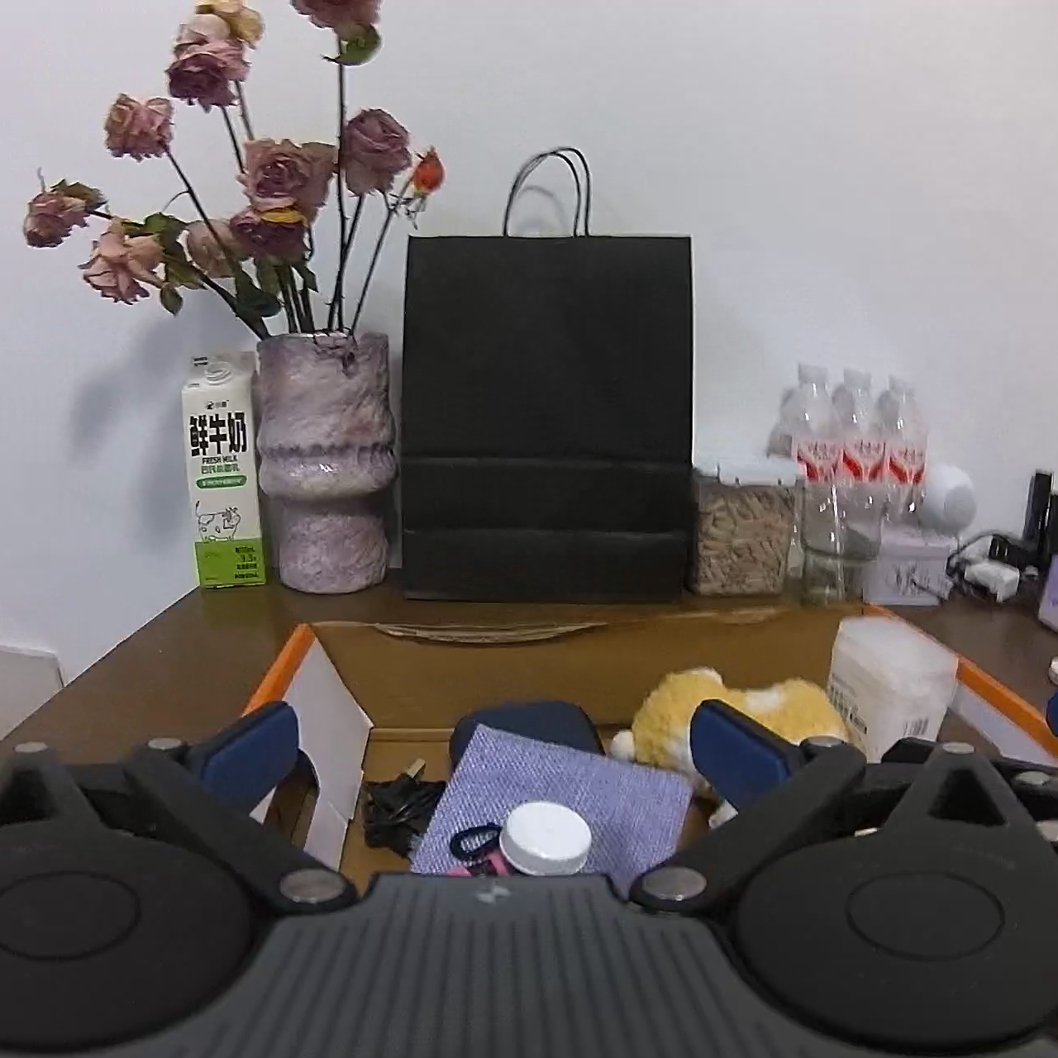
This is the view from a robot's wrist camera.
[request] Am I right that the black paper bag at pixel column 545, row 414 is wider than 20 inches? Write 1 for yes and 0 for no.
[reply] 0
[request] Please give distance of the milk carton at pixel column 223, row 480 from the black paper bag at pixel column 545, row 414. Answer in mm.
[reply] About 321 millimetres, straight-line.
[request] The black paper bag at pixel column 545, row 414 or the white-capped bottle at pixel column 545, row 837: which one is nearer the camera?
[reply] The white-capped bottle is closer to the camera.
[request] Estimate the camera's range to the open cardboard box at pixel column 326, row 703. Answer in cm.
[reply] It's 29.1 centimetres away.
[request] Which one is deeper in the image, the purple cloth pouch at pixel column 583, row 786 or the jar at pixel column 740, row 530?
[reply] Farther: the jar
